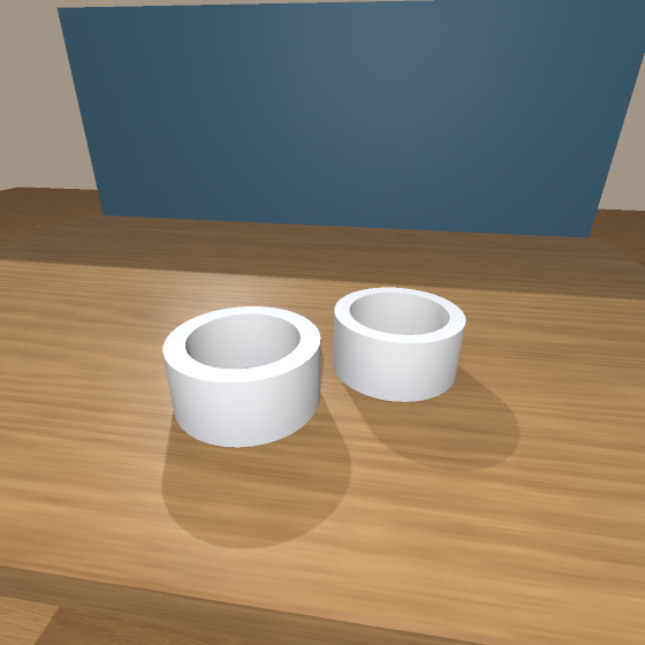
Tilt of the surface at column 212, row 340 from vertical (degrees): 0
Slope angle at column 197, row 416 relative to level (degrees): 90
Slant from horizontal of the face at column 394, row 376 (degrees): 90
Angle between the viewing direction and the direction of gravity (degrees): 63
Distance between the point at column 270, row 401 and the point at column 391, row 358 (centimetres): 8.9
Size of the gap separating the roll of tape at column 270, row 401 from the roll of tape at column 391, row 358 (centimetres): 1.9
